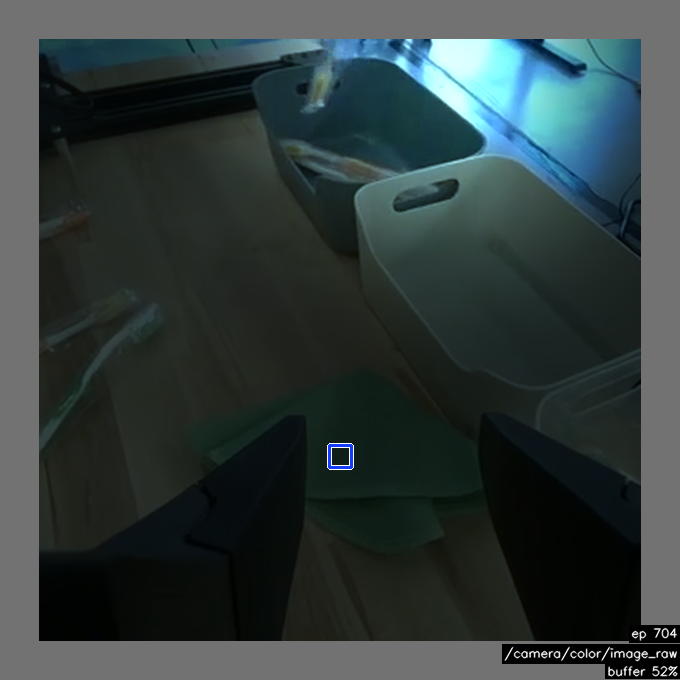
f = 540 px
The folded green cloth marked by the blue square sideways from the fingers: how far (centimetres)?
1.7 cm left

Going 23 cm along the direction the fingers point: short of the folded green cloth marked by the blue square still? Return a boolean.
false

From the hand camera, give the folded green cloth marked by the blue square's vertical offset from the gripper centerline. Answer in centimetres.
11.7 cm down

